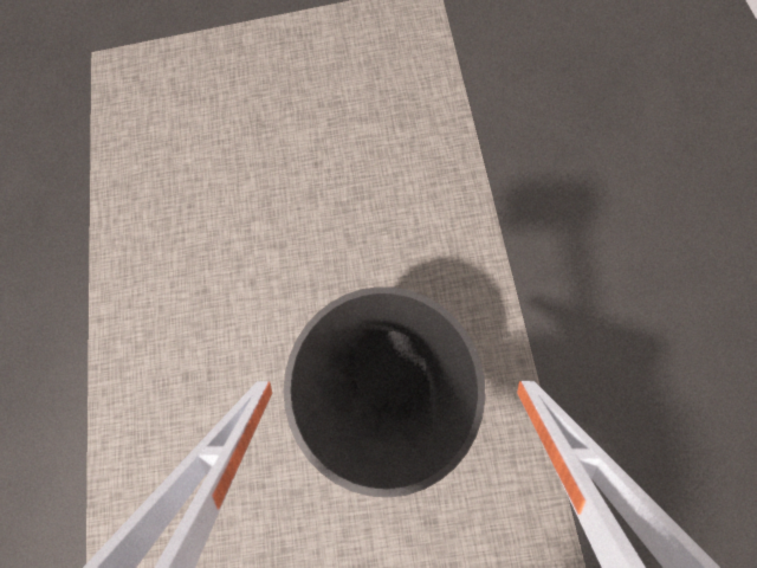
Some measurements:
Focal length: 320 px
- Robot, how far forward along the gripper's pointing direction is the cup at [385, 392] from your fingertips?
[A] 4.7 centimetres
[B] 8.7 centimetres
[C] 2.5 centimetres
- [B]
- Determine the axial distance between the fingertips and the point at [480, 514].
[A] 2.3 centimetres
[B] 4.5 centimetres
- [B]
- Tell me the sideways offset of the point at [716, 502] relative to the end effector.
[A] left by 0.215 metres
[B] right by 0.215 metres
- [B]
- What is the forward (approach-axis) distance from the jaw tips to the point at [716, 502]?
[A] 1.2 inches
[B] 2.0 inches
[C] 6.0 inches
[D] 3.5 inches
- [B]
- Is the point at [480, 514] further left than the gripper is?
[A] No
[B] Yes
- [A]
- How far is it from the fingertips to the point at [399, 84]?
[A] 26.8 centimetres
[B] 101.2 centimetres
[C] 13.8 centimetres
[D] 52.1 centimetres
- [A]
